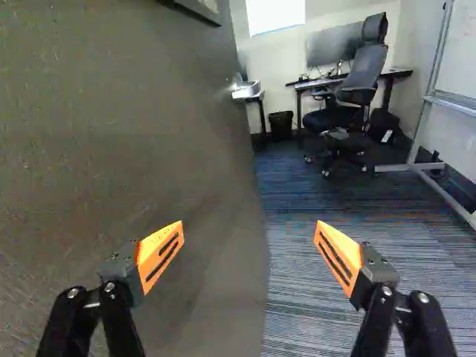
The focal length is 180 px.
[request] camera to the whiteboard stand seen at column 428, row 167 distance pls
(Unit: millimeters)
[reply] 1499mm
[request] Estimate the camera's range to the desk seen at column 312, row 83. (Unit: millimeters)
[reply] 2238mm
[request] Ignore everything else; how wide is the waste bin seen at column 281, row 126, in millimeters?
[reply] 341mm
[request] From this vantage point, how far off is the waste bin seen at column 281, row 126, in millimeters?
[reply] 2713mm
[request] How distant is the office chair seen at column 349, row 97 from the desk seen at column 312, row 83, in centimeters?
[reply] 83.5cm
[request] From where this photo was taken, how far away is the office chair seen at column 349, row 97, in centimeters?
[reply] 157.5cm
